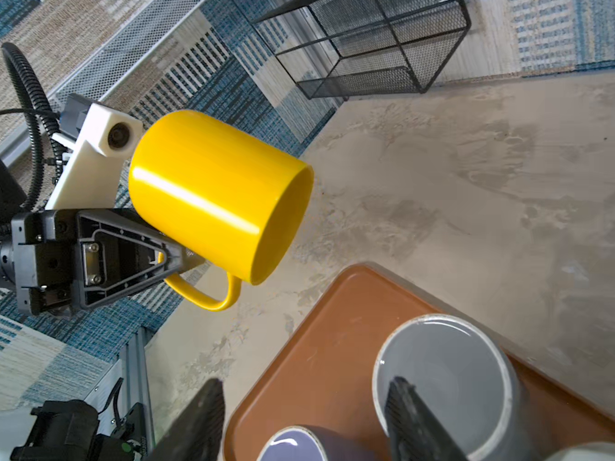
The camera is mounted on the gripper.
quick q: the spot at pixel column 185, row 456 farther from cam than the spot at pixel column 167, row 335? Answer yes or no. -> No
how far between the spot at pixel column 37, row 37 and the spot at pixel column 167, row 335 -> 55.0cm
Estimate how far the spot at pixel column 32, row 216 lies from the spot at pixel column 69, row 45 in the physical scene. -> 50.8cm
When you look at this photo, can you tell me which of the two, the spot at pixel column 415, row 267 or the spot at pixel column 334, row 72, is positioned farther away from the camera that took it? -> The spot at pixel column 334, row 72
